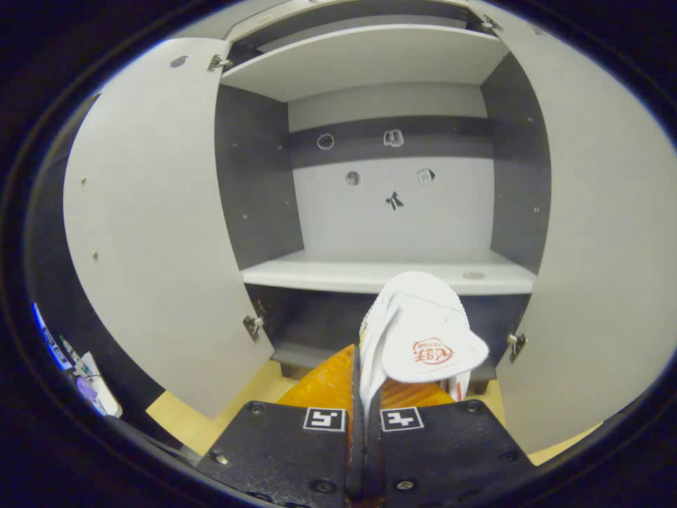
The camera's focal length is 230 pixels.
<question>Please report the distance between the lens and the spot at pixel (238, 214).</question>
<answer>approx. 38.1 cm</answer>
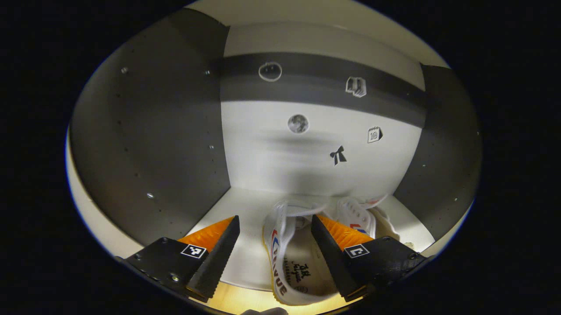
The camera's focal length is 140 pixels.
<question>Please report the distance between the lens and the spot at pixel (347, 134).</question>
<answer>approx. 25.1 cm</answer>
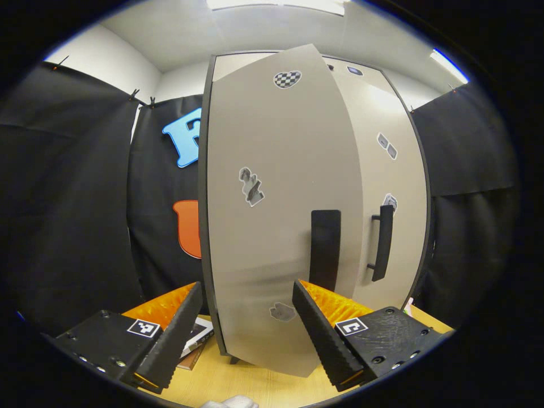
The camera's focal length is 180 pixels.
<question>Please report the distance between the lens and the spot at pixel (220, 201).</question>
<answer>approx. 27.7 cm</answer>
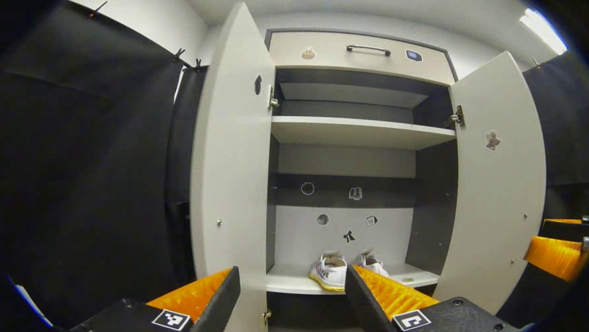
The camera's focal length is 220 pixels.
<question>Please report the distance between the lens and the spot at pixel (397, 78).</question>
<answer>approx. 44.5 cm</answer>
